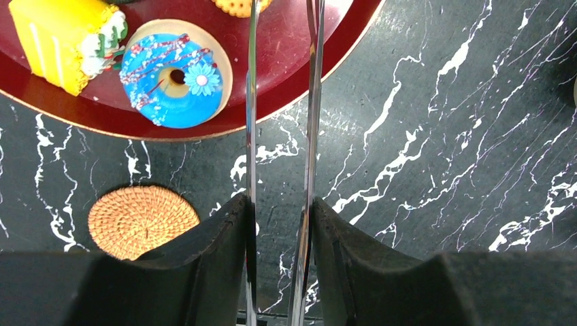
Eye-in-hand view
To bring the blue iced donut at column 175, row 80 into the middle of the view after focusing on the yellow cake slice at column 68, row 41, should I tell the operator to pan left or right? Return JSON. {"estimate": "right"}
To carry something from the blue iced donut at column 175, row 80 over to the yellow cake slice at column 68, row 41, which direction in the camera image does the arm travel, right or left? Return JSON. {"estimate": "left"}
